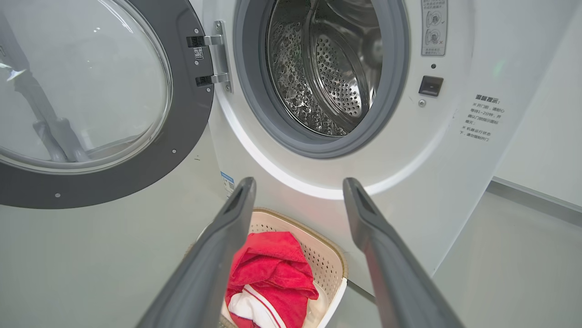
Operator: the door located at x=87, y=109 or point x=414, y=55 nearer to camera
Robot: Point x=414, y=55 is closer.
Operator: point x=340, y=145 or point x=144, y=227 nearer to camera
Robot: Point x=340, y=145 is closer.
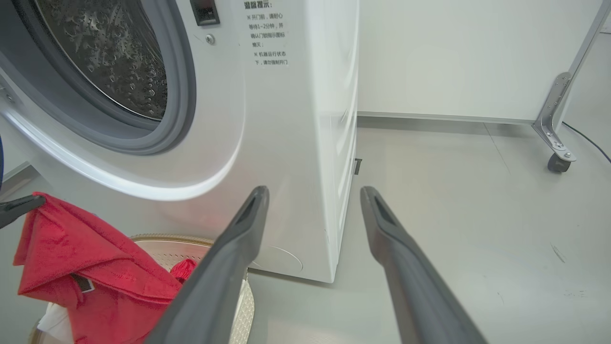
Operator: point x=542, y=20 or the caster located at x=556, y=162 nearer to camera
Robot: Point x=542, y=20 is closer.
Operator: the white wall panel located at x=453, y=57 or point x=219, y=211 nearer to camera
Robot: Point x=219, y=211 is closer.
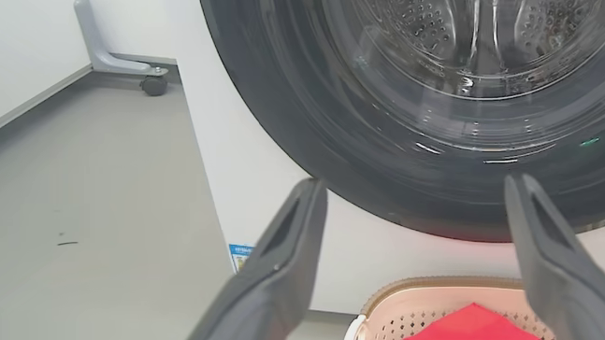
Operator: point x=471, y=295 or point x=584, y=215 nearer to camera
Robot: Point x=584, y=215 is closer.
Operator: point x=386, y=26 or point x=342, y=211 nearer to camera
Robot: Point x=386, y=26 is closer.
